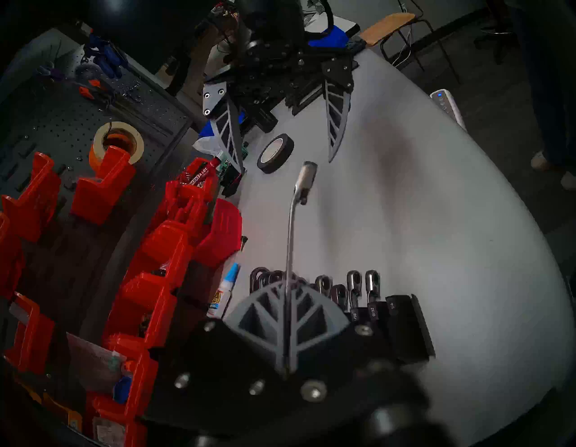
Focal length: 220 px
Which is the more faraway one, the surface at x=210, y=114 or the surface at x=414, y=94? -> the surface at x=414, y=94
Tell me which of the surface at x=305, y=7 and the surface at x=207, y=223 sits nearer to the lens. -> the surface at x=207, y=223
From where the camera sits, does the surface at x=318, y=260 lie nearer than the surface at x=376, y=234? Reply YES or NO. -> NO
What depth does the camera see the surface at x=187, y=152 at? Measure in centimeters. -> approximately 74.7 cm
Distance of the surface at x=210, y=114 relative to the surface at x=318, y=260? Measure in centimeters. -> approximately 21.7 cm
